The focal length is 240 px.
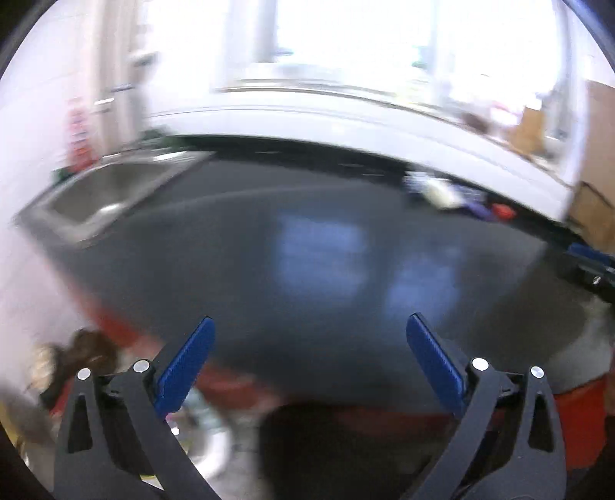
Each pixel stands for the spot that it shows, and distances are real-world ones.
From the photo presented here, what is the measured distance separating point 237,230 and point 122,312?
18.7 cm

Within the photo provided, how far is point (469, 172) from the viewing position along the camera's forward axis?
480mm

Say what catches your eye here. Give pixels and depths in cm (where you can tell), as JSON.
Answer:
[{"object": "dark countertop", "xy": [308, 239], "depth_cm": 31.2}, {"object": "steel sink", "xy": [108, 192]}]

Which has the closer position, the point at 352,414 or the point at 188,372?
the point at 188,372

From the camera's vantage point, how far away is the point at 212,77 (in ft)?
1.541

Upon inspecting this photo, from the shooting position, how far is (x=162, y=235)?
291mm

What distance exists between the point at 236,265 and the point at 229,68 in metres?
0.590

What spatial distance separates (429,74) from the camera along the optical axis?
40.8 cm

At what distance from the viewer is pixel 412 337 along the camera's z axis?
10.7 centimetres

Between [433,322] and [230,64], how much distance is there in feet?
2.439

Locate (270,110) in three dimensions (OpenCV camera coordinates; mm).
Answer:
(-96, -346, 512)

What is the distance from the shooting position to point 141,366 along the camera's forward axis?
0.063 metres

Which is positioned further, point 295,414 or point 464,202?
point 464,202

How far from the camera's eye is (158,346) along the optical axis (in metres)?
0.173

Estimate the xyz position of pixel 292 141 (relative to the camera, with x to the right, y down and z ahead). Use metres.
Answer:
(-0.041, -0.268, 0.542)

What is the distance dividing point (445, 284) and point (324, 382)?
202 mm

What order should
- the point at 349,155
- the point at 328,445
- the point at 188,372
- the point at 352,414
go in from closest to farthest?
1. the point at 188,372
2. the point at 328,445
3. the point at 352,414
4. the point at 349,155

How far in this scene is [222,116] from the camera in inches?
21.15
